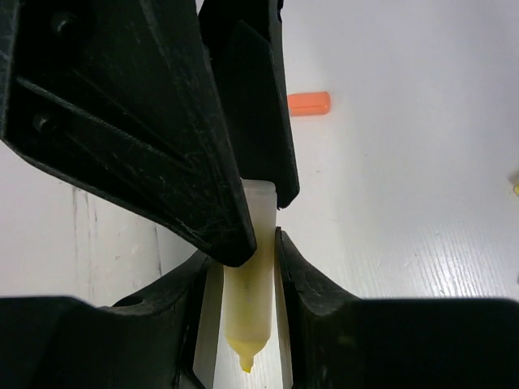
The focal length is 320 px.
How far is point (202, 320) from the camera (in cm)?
8.6
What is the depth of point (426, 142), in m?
0.303
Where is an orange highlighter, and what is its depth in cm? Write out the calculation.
Pixel: (316, 103)
Edge pixels: (308, 92), (310, 115)
Size in the image = sqrt((310 - 308)**2 + (115 - 92)**2) = 23 px
Real size ~ 2.2 cm
Distance from the camera = focal length * real size / size in the image = 320 * 2.2 / 23 = 30.6 cm
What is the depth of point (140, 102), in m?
0.087
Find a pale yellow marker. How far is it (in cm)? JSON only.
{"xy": [247, 283], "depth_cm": 14.1}
